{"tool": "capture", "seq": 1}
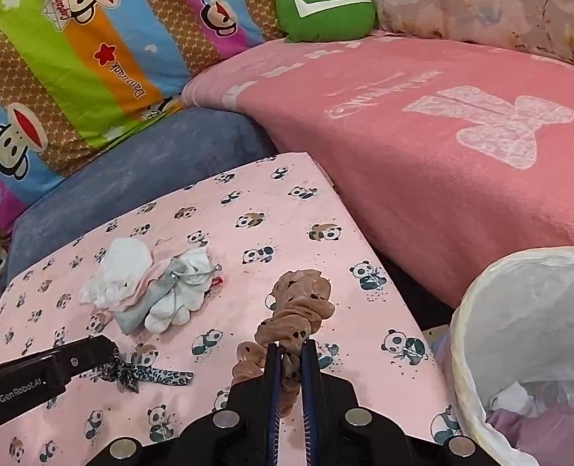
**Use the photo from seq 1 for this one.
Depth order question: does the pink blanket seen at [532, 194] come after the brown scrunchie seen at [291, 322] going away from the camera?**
Yep

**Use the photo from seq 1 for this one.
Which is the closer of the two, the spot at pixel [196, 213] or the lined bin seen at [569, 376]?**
The lined bin seen at [569, 376]

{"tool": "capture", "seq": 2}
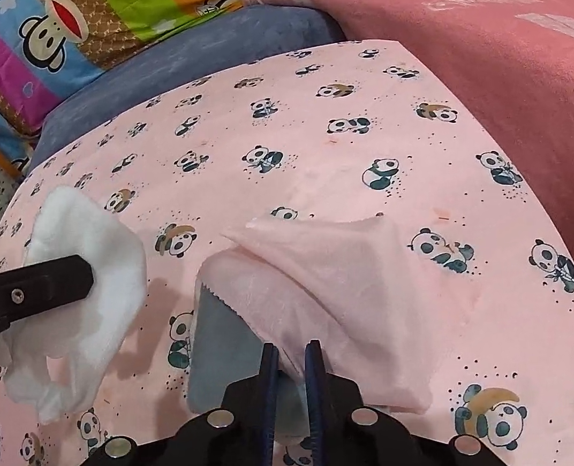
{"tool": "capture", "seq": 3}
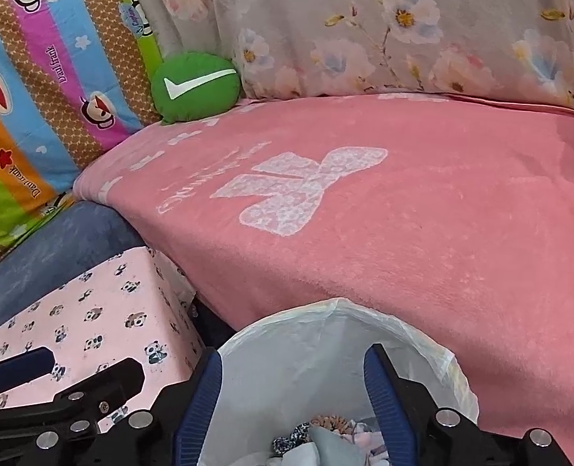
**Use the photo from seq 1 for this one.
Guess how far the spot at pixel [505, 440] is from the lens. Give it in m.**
About 0.141 meters

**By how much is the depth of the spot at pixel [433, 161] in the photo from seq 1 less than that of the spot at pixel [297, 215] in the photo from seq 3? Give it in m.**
0.078 meters

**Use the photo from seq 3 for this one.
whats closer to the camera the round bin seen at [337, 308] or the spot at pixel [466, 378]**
The spot at pixel [466, 378]

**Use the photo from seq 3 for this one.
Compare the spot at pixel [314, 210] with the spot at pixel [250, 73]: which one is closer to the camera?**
The spot at pixel [314, 210]

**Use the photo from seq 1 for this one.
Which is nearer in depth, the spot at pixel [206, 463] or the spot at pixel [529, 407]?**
The spot at pixel [206, 463]

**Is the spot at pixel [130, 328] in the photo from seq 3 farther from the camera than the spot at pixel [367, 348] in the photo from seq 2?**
Yep

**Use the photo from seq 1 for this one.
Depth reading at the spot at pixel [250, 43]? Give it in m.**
About 1.041 meters

